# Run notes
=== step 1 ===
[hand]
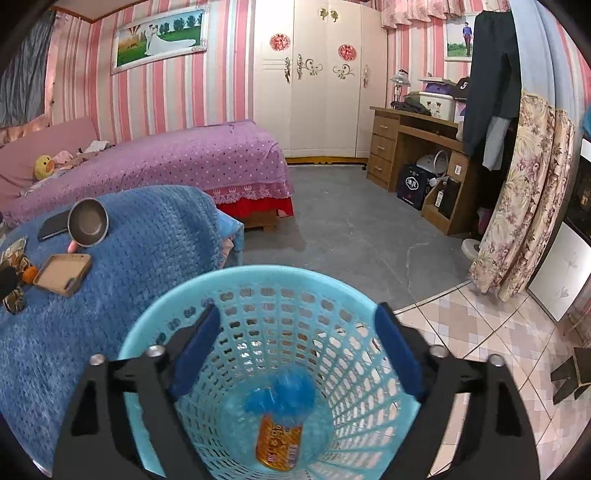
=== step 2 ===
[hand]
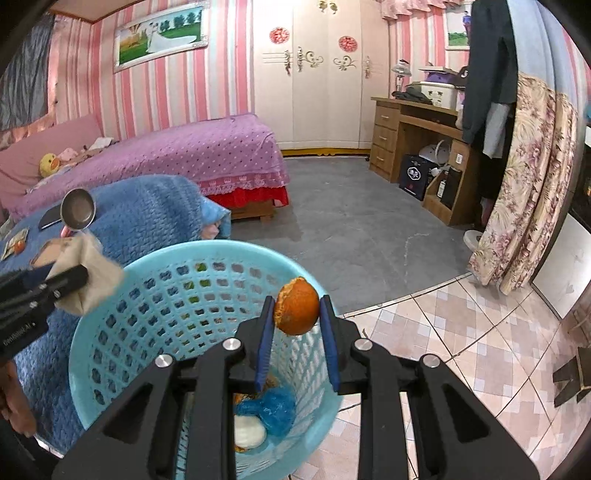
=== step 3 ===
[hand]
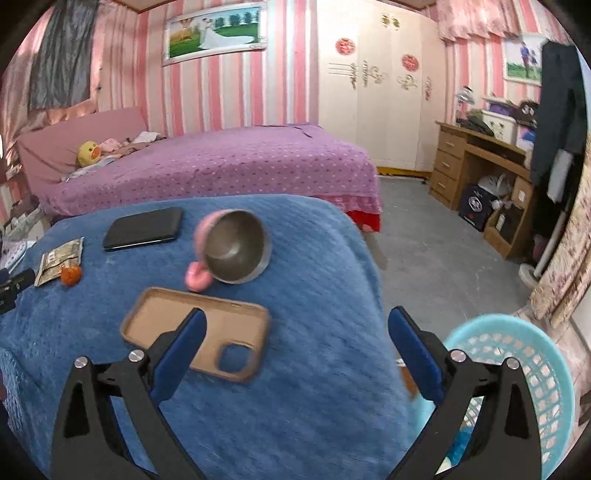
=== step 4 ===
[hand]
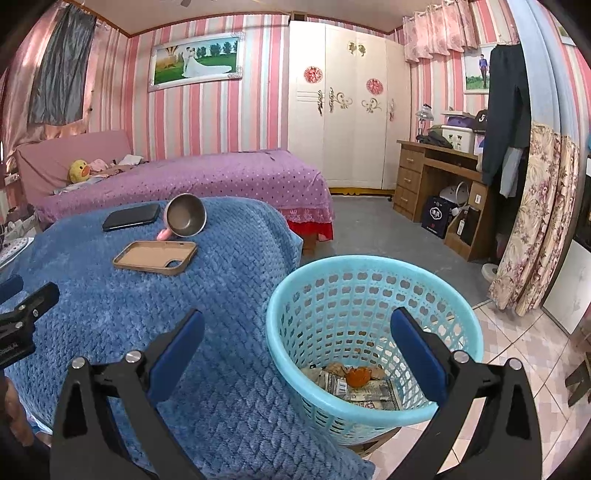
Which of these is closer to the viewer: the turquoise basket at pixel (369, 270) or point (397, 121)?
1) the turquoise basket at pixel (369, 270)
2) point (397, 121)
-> 1
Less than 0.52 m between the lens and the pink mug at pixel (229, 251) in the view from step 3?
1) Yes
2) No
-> 1
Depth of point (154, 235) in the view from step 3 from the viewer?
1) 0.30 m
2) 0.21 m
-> 1
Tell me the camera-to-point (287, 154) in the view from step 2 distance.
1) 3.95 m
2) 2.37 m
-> 2
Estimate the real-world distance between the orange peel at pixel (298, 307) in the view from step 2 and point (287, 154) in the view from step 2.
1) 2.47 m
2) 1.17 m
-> 1
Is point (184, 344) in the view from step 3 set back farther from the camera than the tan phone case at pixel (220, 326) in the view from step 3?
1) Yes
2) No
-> 2
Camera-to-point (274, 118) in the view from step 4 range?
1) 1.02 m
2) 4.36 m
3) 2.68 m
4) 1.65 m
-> 3
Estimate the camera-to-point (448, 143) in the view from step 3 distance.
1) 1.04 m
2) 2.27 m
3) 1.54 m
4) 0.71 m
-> 3
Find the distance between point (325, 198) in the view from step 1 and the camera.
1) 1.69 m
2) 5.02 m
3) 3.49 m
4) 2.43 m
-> 1
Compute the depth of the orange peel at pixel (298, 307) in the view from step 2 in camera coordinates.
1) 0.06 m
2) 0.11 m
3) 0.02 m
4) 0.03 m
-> 2
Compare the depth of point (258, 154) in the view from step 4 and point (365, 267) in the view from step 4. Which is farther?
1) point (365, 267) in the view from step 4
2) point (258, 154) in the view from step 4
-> 2
